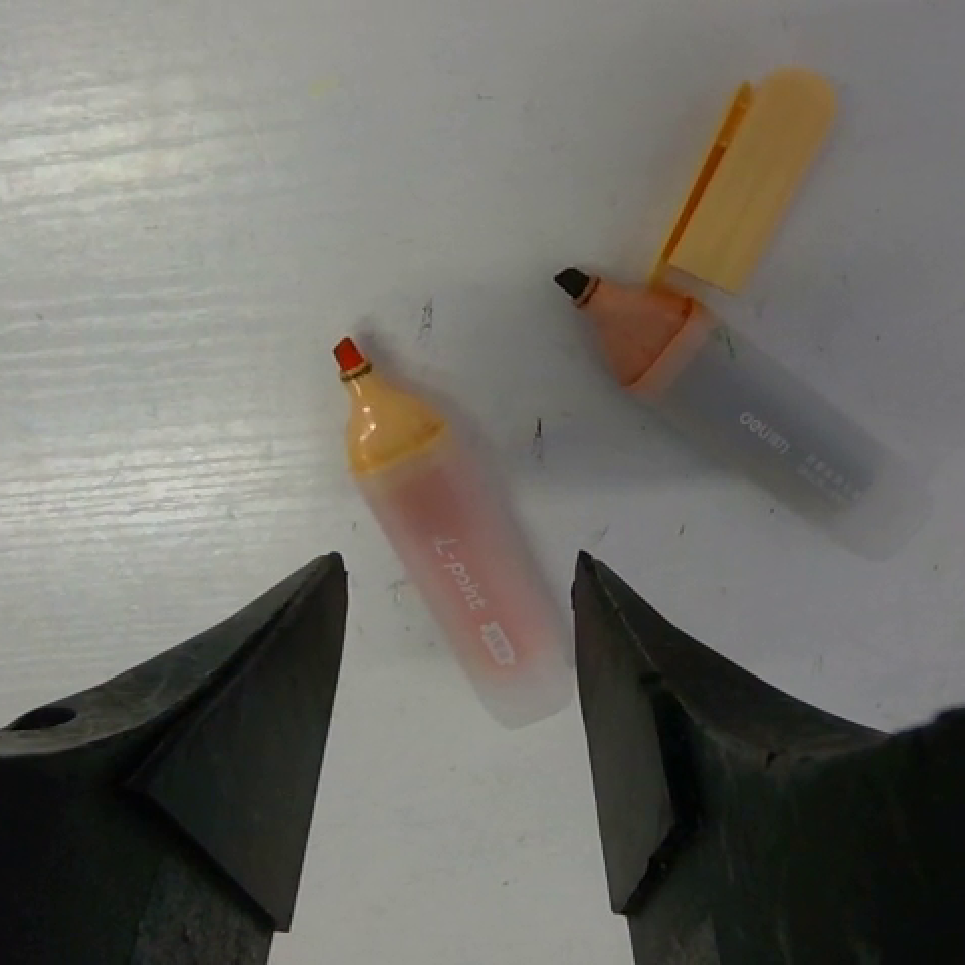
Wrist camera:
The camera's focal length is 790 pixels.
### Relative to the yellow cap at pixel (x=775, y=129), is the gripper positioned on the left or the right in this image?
Left

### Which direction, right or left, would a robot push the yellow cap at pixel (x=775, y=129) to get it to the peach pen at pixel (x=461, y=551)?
Left

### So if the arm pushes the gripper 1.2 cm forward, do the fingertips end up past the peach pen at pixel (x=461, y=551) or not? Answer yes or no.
No

